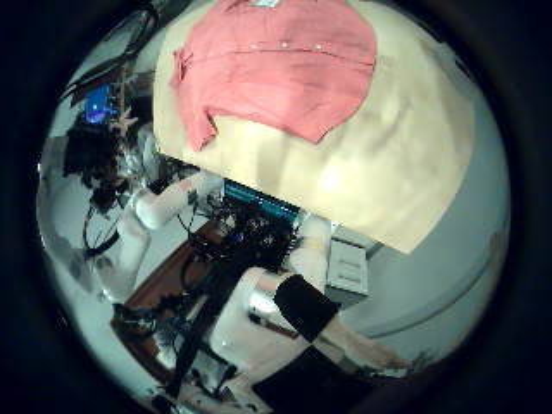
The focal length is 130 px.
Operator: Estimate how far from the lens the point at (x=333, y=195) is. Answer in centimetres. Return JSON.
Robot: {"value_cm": 31.4}
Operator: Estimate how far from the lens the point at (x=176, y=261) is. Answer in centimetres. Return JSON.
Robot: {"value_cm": 127.0}
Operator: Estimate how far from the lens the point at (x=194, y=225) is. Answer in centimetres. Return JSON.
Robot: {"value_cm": 171.7}
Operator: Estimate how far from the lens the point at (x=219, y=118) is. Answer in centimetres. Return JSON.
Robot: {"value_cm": 32.5}
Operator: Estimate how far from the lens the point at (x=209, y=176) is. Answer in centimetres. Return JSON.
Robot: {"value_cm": 47.1}
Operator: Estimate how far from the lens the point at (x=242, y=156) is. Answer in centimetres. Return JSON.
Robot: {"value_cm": 36.4}
